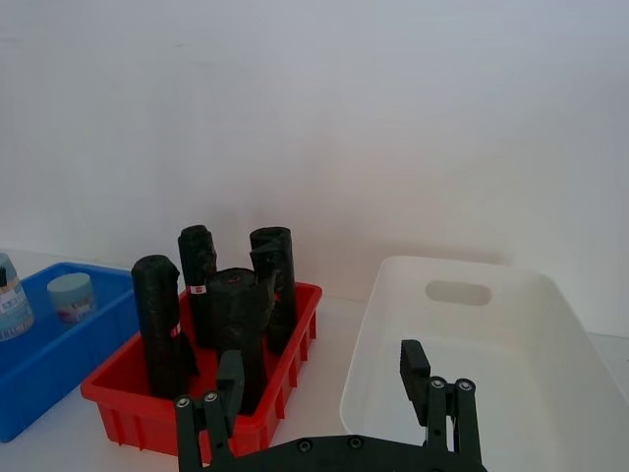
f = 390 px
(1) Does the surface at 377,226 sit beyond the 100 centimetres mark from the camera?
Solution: nope
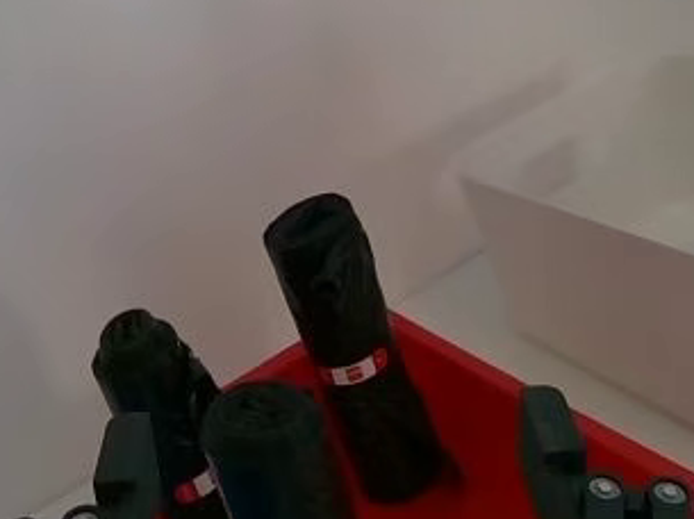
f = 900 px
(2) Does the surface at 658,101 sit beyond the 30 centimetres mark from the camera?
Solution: yep
